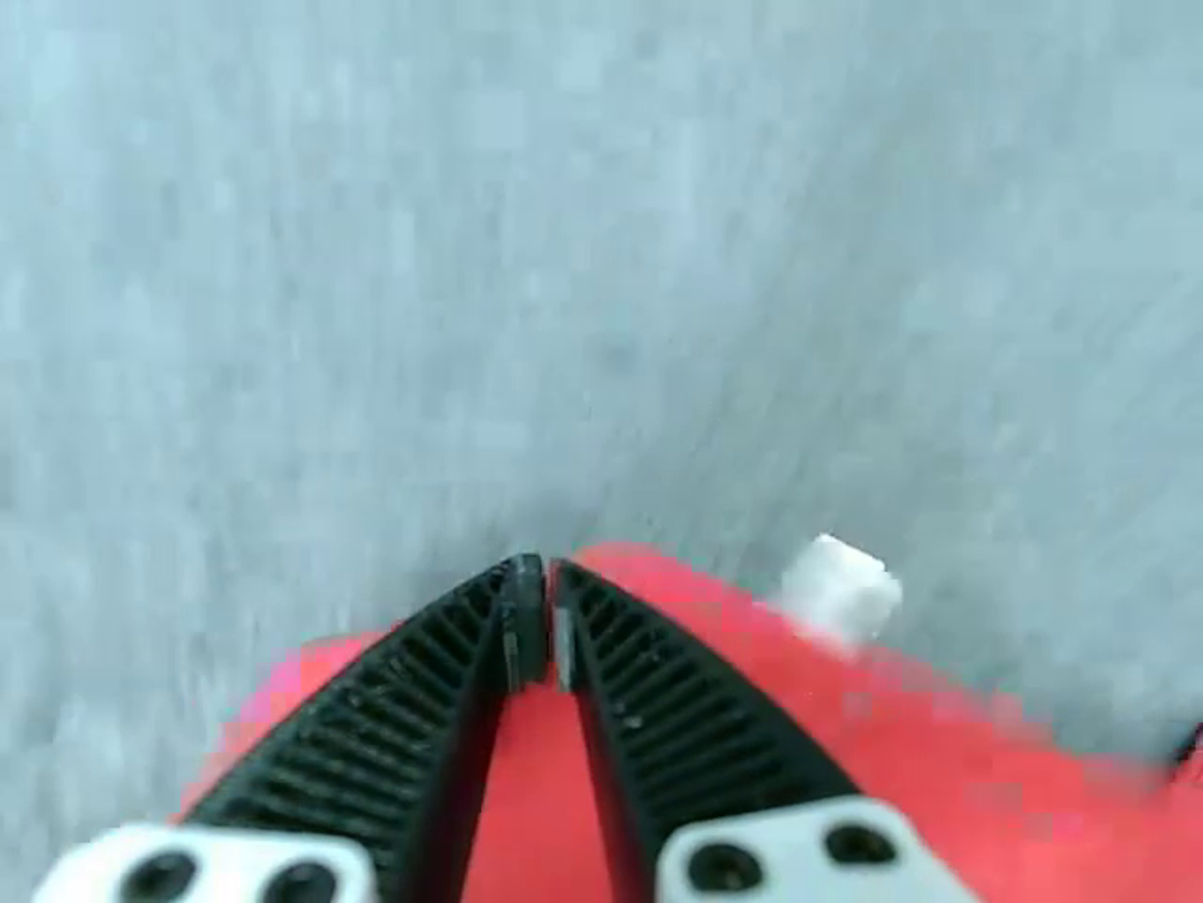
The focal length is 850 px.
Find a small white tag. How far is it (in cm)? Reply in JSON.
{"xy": [843, 586], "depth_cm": 18.1}
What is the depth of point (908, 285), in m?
0.186
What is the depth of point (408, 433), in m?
0.176
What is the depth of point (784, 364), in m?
0.181
